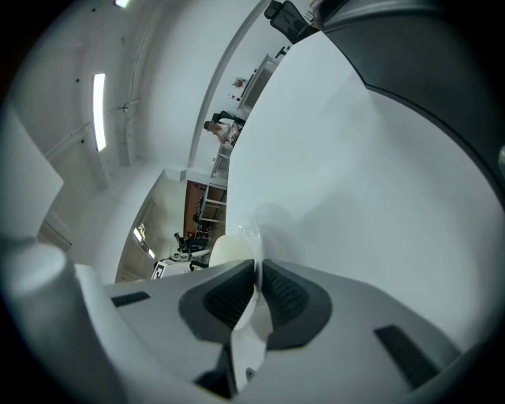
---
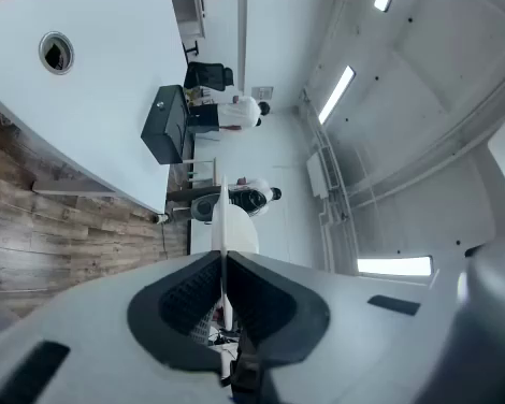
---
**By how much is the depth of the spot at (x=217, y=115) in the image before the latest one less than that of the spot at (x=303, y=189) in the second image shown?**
166 cm

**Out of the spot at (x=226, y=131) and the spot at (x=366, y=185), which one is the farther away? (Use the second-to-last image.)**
the spot at (x=226, y=131)

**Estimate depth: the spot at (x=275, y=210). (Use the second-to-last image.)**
about 15 cm

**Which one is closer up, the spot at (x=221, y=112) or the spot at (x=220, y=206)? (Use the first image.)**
the spot at (x=221, y=112)

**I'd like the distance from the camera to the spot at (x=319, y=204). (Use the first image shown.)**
about 10 cm

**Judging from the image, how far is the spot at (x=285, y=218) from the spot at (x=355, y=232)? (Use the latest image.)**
about 145 cm

